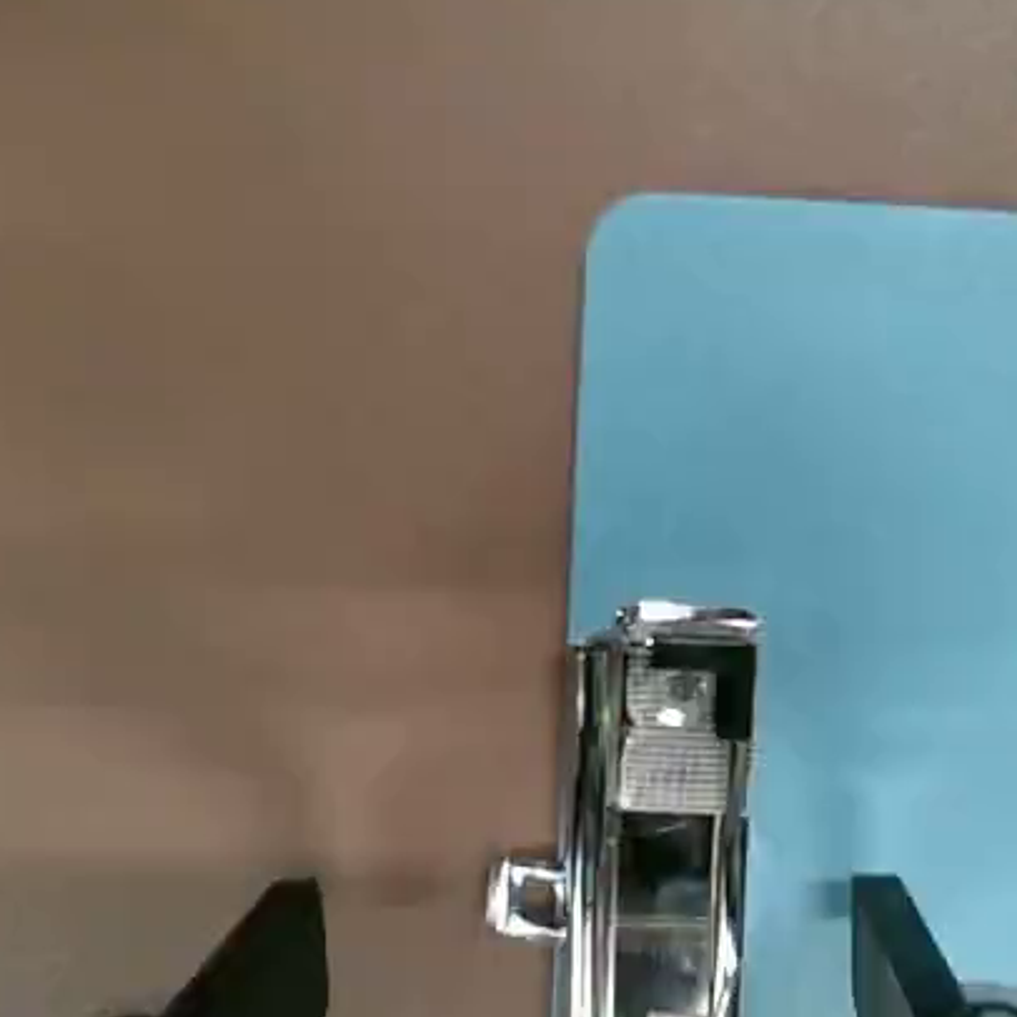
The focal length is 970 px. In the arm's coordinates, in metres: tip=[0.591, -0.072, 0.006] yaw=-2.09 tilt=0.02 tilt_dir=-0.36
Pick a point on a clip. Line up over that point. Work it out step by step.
Clip: pixel (667, 857)
Going straight down, the gripper lands at: (596, 890)
Error right in the image ≈ 0.011 m
Error up in the image ≈ 0.009 m
Image right, in the arm's axes = (cos(yaw), sin(yaw)) = (cos(-2.09), sin(-2.09)) = (-0.496, -0.868)
Image up, in the arm's axes = (-sin(yaw), cos(yaw)) = (0.868, -0.496)
Move = error right × image right + error up × image up = 0.011 × (-0.496, -0.868) + 0.009 × (0.868, -0.496) = (0.002, -0.014) m
Goal = tip + move = (0.591, -0.072) + (0.002, -0.014) = (0.593, -0.086) m
Distance to move = √(0.002² + (-0.014)²) = 0.014 m
Lined up to begin with (within 0.02 m)? 0.014 < 0.02, so yes
